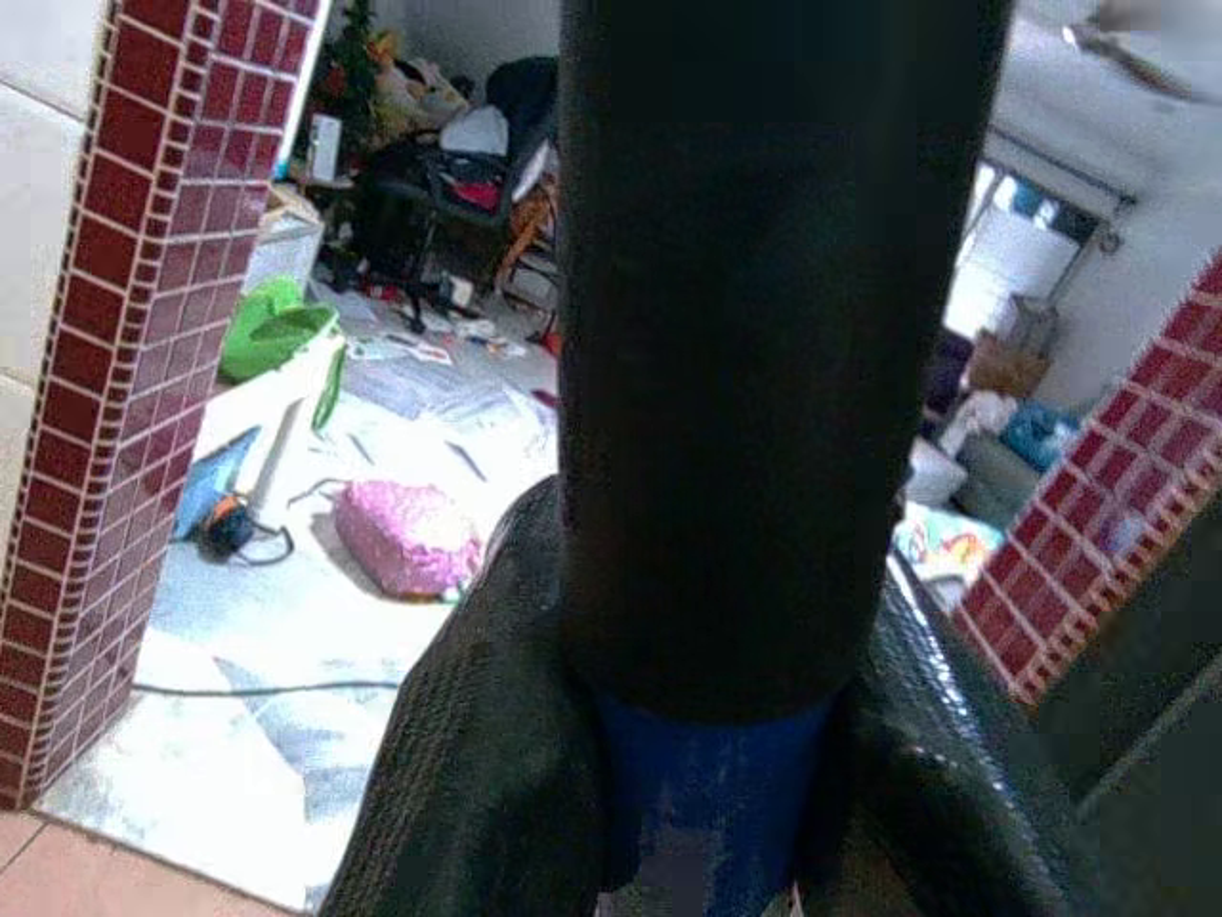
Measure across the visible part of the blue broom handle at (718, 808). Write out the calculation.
Real span ~ 1.6 cm
Edges: (613, 805), (800, 812)
Span in pixels = sqrt((800 - 613)**2 + (812 - 805)**2) = 187 px
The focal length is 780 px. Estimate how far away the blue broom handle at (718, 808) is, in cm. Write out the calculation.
Depth = focal length * real span / span in pixels = 780 * 1.6 / 187 = 6.7 cm
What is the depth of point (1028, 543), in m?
0.824
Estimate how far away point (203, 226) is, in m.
0.645
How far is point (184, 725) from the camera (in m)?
1.002
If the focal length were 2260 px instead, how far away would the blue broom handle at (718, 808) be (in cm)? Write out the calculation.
Depth = focal length * real span / span in pixels = 2260 * 1.6 / 187 = 19.3 cm
